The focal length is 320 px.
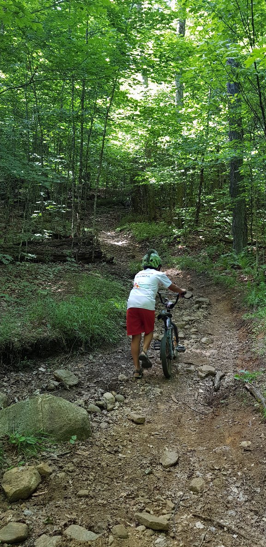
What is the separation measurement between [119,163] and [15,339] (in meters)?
16.3

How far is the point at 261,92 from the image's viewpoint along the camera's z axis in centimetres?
667

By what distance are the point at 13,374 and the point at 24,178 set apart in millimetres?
4936

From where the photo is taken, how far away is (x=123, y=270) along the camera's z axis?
1059 centimetres

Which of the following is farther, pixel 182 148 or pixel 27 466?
pixel 182 148

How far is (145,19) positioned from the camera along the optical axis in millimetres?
9109

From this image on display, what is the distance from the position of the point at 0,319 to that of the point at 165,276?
8.87 ft

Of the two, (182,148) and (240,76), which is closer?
(240,76)

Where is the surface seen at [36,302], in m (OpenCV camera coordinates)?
(-1.80, 0.54, 6.04)

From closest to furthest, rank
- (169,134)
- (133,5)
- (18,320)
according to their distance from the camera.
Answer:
(18,320) < (133,5) < (169,134)

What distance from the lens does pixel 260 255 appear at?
929 centimetres

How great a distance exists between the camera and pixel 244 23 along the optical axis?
614 cm

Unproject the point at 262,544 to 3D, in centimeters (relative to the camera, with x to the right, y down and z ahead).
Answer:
(90, 189, 225)

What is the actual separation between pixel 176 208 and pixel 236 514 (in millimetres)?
14285

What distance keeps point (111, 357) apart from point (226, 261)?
20.5 feet

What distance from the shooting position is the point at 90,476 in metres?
2.87

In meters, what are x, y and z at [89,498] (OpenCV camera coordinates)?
(-0.35, 1.82, 2.62)

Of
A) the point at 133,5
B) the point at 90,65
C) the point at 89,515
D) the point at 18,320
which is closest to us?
the point at 89,515

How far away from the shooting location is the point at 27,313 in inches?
220

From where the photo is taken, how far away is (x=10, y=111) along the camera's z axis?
816cm

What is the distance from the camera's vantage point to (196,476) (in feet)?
9.75

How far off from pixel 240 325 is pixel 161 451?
3.84 m

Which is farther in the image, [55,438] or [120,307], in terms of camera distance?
[120,307]
